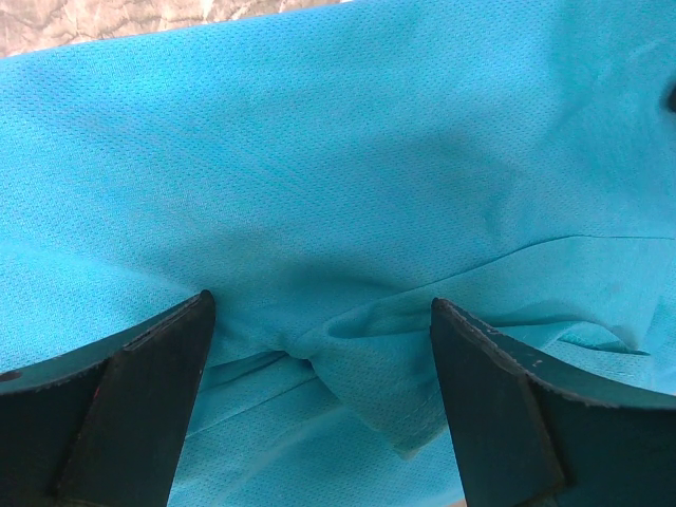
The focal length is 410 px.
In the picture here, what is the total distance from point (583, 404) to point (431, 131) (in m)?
0.121

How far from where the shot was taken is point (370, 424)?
0.163 m

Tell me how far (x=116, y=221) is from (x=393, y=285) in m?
0.101

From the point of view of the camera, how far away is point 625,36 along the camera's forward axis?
16.4cm

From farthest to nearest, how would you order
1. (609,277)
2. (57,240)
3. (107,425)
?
1. (609,277)
2. (57,240)
3. (107,425)

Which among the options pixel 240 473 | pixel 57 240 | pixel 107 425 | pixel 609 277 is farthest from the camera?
pixel 609 277

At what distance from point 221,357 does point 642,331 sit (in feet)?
0.608

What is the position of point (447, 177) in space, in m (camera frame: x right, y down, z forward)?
(0.044, -0.031, 0.162)

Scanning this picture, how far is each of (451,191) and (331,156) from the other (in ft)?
0.164

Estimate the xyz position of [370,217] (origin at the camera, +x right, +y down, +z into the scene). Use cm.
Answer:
(1.3, -1.5, 15.6)

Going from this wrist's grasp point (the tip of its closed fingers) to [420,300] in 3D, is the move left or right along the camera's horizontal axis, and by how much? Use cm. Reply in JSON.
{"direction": "right", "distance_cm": 3.9}

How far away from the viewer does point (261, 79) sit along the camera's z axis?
0.141 meters

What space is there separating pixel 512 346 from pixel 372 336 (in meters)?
0.071

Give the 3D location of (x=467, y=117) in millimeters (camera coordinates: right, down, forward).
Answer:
(50, -53, 158)

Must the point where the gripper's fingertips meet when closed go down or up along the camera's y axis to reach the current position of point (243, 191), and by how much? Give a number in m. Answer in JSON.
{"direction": "up", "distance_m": 0.040}

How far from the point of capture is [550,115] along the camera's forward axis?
16.4cm

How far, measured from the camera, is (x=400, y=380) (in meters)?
0.162

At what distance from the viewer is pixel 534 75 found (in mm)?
160

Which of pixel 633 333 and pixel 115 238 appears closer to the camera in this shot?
pixel 115 238

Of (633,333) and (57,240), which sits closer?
(57,240)

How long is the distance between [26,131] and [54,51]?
0.026 meters

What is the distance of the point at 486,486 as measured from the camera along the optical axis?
0.093 metres

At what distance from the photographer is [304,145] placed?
14.9 cm

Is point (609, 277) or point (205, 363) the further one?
point (609, 277)

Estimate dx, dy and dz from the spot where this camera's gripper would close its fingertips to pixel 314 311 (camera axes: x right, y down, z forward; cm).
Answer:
(-0.3, 0.3, 0.8)

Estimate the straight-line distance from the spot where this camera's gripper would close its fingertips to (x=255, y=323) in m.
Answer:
0.026

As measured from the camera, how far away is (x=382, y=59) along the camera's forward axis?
150 mm
